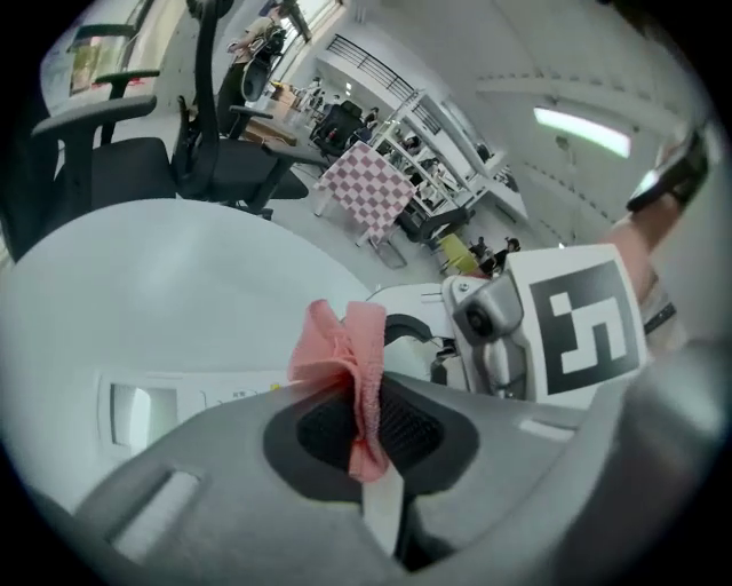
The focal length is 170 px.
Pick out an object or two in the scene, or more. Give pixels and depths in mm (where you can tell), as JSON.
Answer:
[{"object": "remote", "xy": [172, 403]}, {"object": "bunched pink cloth", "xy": [349, 355]}, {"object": "checkered table", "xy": [367, 189], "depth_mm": 1327}]

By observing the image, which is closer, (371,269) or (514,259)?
(514,259)

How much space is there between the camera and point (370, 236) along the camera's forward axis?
5.310 feet

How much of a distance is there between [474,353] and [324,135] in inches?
120.62

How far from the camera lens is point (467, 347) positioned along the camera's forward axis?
0.088 metres

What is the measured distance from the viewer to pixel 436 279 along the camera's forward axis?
277.8 centimetres

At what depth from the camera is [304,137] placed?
6.967ft

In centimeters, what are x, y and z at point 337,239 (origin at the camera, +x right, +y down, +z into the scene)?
(-27.3, -48.8, 162.2)

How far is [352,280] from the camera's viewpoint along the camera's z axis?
0.250m

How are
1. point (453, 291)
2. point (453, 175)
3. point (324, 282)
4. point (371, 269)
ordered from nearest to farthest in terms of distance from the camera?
point (453, 291)
point (324, 282)
point (371, 269)
point (453, 175)

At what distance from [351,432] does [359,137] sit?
3415mm

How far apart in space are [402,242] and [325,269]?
259.3 centimetres

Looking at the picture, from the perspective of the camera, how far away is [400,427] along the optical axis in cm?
7.6

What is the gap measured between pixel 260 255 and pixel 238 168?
0.661m

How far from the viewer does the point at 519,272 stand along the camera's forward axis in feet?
0.220

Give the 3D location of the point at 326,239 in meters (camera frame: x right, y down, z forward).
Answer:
(-0.362, -0.461, 1.523)

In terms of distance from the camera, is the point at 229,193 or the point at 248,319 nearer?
the point at 248,319

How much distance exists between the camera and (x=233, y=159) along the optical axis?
49.9 centimetres
